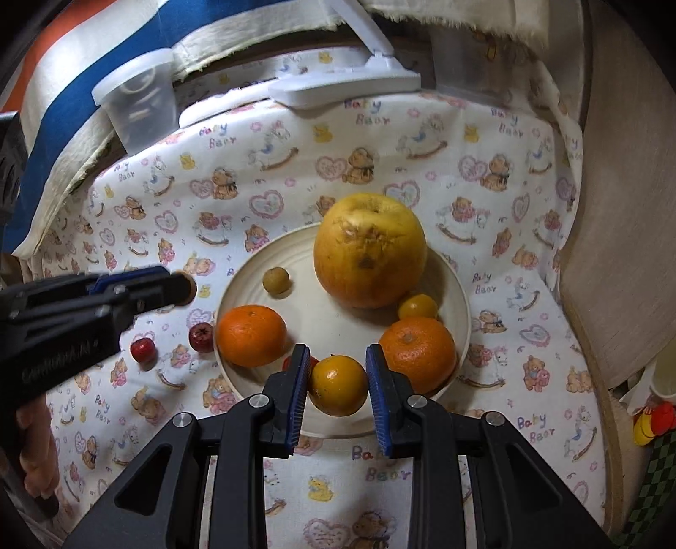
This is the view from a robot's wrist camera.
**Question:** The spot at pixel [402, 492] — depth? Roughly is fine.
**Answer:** 118 millimeters

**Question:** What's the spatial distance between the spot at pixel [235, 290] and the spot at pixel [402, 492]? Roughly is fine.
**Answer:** 201 millimeters

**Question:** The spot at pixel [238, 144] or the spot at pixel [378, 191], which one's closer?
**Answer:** The spot at pixel [238, 144]

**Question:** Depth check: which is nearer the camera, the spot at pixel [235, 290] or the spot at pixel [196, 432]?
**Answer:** The spot at pixel [196, 432]

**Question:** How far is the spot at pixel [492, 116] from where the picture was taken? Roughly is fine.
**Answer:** 163 millimeters

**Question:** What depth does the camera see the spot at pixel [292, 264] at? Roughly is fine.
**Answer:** 243 millimeters

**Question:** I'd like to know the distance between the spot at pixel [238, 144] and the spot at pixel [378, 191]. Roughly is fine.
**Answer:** 137 millimeters

